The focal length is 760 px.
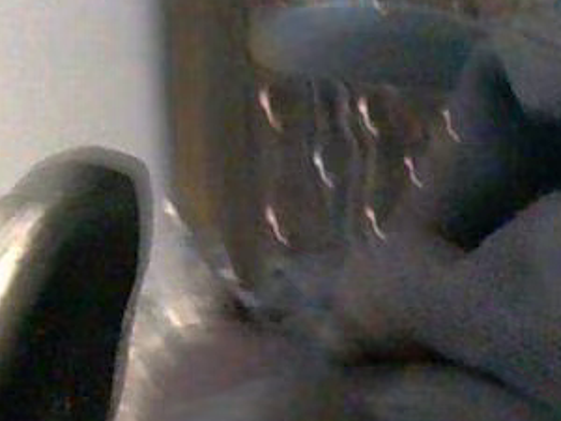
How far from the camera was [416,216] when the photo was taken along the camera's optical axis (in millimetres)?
106

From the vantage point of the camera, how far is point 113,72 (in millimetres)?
253

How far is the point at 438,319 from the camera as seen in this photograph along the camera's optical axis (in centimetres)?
8.8

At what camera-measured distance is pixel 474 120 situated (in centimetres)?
10.0

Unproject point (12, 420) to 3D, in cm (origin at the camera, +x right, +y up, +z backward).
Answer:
(-2.2, -1.7, -6.3)

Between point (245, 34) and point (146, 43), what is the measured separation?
0.165 ft

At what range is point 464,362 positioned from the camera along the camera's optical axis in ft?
0.279

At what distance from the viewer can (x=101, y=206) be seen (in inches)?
3.09

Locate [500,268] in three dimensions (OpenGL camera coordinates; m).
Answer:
(0.026, -0.007, -0.087)

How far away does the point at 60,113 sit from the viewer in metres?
0.238

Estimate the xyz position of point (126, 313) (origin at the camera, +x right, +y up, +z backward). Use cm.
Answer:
(-1.7, -1.2, -8.6)

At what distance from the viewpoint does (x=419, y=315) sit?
0.090 meters

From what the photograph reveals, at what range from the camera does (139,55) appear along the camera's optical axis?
10.28 inches

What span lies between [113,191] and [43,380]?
21 millimetres

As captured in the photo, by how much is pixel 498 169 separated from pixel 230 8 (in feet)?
0.711
